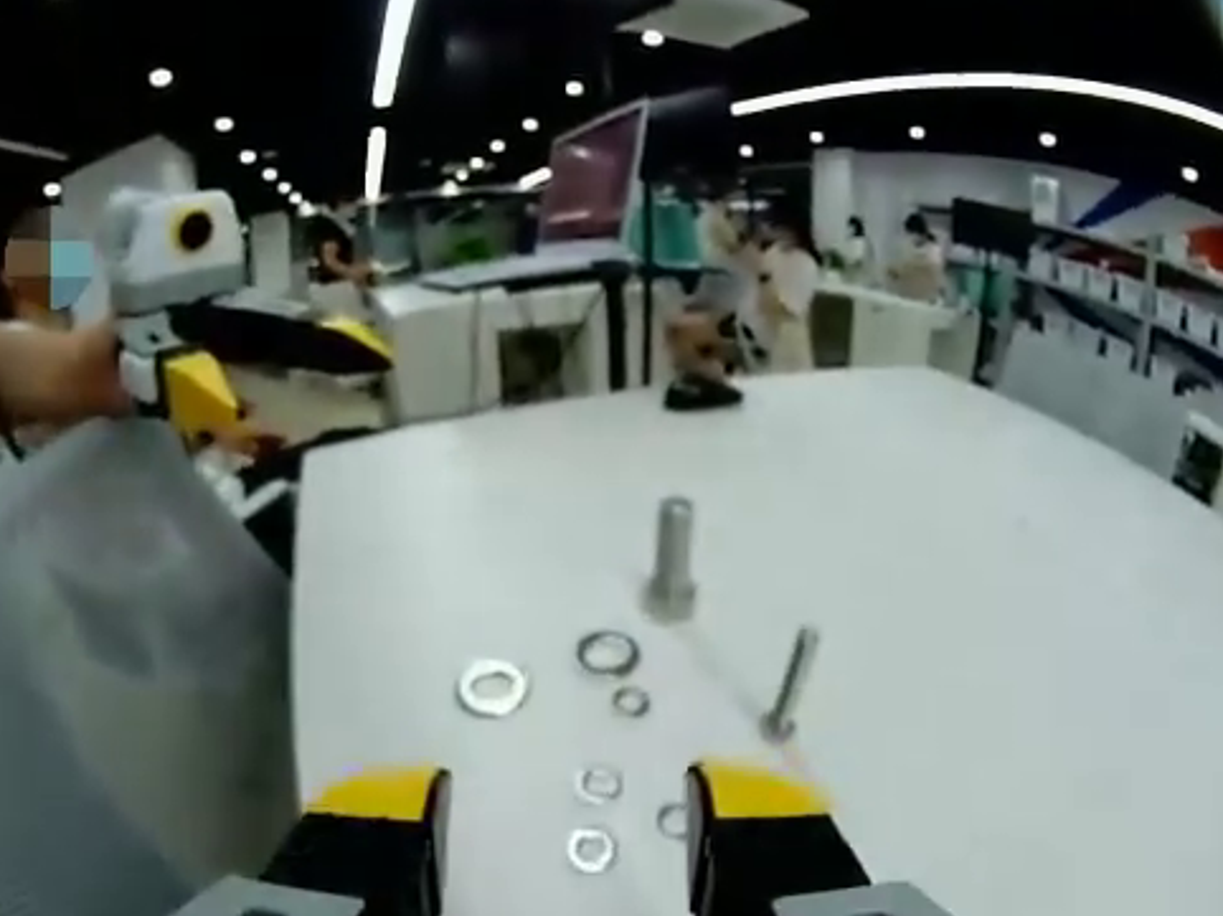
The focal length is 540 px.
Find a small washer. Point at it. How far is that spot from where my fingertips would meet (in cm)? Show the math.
Where the fingertips would meet: at (560, 779), depth ≈ 12.5 cm
Small washer: at (607, 650), depth ≈ 27.4 cm
Forward = object depth - fingertip depth = 27.4 - 12.5 = 14.9 cm
Right of the fingertips ≈ 2.9 cm
Down from the fingertips ≈ -0.1 cm
Distance = sqrt(forward^2 + right^2 + down^2) = sqrt(14.9^2 + 2.9^2 + (-0.1)^2) = 15.2 cm
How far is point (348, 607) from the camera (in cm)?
31.6
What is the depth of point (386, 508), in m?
0.432
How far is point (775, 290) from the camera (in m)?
1.943
